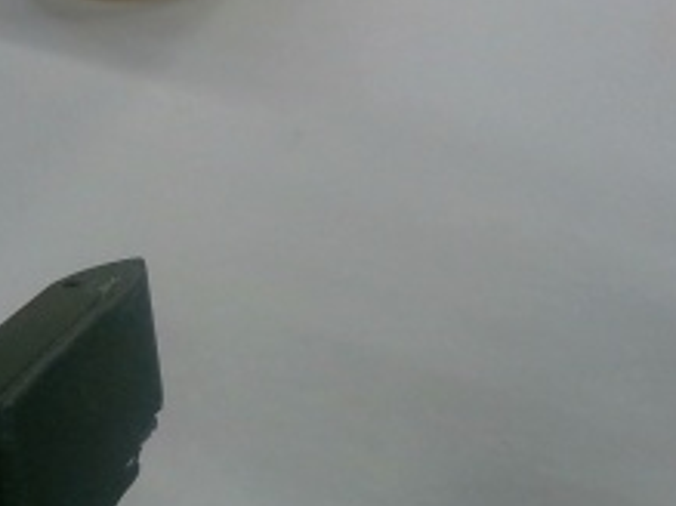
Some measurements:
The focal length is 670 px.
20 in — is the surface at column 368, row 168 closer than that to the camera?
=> Yes
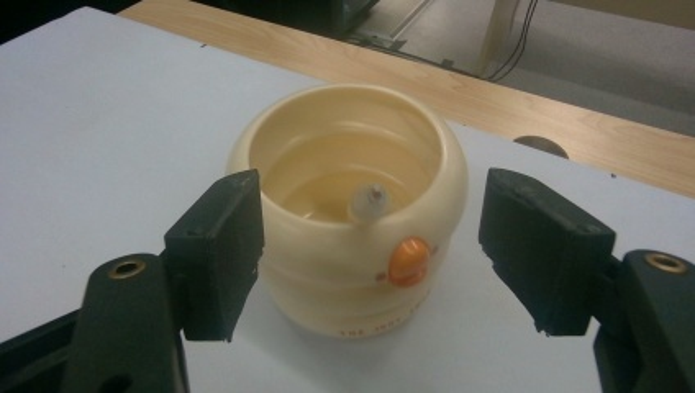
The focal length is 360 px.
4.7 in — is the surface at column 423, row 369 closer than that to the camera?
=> No
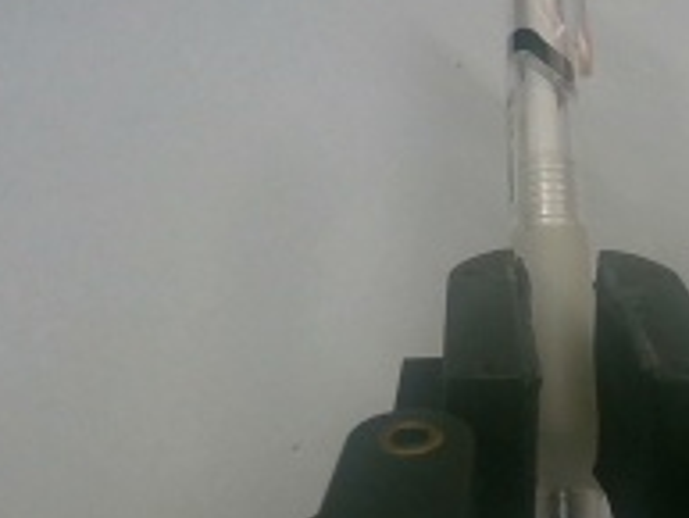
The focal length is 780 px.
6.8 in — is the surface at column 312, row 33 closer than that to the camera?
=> No
